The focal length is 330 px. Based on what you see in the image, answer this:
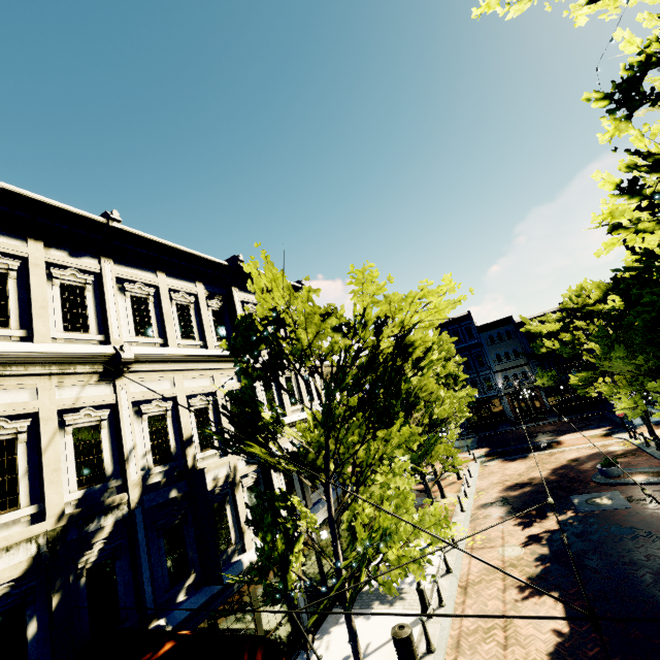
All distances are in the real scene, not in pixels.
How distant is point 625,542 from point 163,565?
1575 cm

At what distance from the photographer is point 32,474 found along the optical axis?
22.5 ft

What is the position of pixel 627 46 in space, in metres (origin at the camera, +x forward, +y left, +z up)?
(6.89, -6.22, 5.91)

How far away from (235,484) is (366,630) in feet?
21.8

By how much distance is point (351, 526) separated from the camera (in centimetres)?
1024

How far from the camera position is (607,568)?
1113 centimetres

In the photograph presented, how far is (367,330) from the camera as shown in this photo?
26.8 feet

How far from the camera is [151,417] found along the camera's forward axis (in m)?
9.47

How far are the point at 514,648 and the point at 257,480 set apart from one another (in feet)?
29.2

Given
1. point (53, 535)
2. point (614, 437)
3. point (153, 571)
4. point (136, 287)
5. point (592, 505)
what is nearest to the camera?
point (53, 535)

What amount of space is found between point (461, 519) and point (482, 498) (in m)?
3.17

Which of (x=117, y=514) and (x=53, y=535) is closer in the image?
(x=53, y=535)

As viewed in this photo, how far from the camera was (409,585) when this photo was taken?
1299 cm

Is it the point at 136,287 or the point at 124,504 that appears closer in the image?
the point at 124,504

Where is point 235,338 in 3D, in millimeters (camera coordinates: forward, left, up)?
(8875, 2538, -236)

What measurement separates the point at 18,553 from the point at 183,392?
4930mm

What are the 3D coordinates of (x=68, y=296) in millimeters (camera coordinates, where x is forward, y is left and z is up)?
(8633, 6839, 877)

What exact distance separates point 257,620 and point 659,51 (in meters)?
17.1

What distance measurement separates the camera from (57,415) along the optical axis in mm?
7570

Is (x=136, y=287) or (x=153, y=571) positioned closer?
(x=153, y=571)

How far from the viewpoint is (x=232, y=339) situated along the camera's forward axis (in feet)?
29.2

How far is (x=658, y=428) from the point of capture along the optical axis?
23.2 meters

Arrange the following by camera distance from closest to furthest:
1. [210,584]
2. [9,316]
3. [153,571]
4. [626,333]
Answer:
[9,316], [153,571], [210,584], [626,333]
